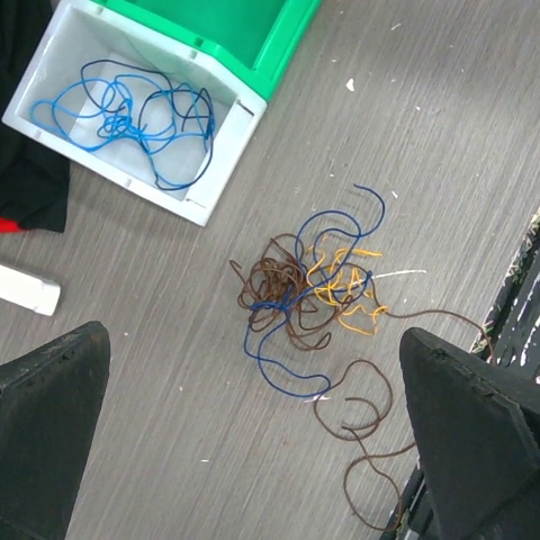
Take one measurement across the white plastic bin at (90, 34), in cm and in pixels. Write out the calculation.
Actual size: about 18.4 cm
Edges: (34, 56), (238, 158)
Apparent size = sqrt((238 - 34)^2 + (158 - 56)^2) = 228 px
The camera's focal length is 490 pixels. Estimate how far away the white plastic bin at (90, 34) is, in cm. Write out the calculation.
Depth = focal length * actual size / apparent size = 490 * 18.4 / 228 = 39.5 cm
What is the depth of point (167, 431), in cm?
45.2
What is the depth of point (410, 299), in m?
0.424
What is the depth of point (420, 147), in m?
0.426
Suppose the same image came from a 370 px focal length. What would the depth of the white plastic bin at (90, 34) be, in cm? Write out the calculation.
Depth = focal length * actual size / apparent size = 370 * 18.4 / 228 = 29.9 cm
